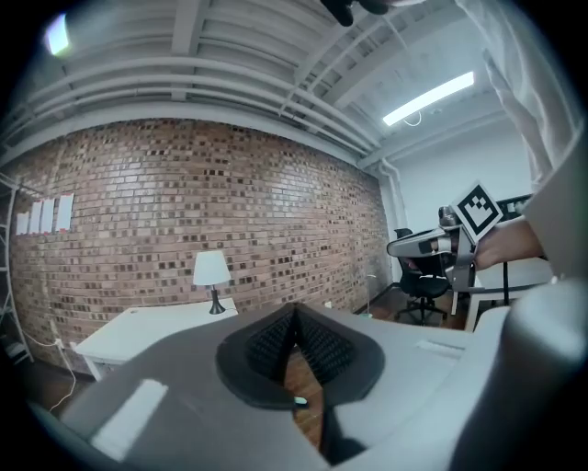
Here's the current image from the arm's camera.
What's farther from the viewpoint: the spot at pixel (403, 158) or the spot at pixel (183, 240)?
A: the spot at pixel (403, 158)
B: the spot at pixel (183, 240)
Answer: A
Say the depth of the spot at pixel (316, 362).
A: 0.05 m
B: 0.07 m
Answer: B
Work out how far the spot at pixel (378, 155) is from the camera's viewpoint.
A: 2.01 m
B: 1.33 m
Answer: A
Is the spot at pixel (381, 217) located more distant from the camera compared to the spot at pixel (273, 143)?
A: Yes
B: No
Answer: A
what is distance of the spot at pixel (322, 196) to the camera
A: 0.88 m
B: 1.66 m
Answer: B
